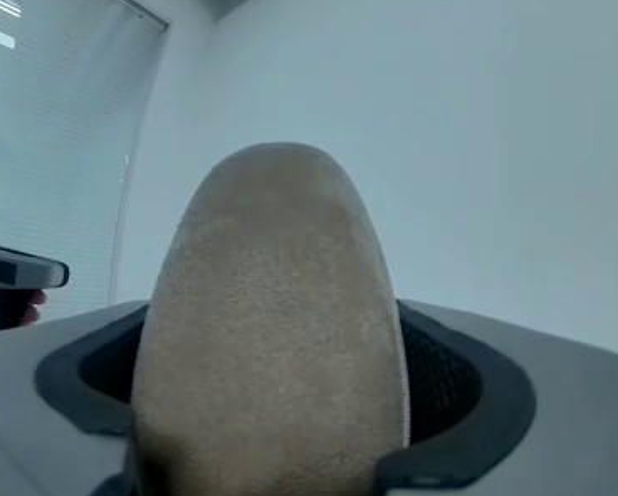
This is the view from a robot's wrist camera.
Comparing the spot at (232, 96) and the spot at (506, 153), the more distant object is the spot at (232, 96).
Looking through the camera, the spot at (491, 229) is about 54.0 centimetres away.
The estimated distance from the spot at (232, 96) to the spot at (109, 216) is 76.8 centimetres.
From where the picture was taken, the spot at (341, 42) is about 72.1 centimetres away.
The depth of the spot at (425, 274) is 61.7 centimetres.
The spot at (109, 216) has a depth from the camera of 86.9 centimetres.
Seen from the camera, the spot at (193, 74) lies at a depth of 108.7 centimetres.
